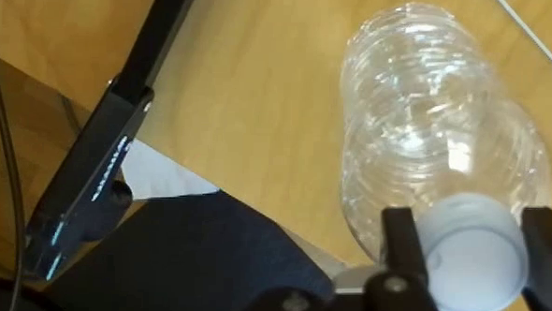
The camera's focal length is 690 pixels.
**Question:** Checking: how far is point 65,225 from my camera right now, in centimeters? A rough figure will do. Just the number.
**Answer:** 36

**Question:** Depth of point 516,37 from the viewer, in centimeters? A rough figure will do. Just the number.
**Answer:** 33

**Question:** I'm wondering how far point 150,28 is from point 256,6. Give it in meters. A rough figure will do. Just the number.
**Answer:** 0.05

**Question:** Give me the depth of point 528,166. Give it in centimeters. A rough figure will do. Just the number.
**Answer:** 20

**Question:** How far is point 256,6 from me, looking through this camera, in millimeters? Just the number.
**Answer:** 349

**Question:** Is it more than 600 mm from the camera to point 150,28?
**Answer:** no

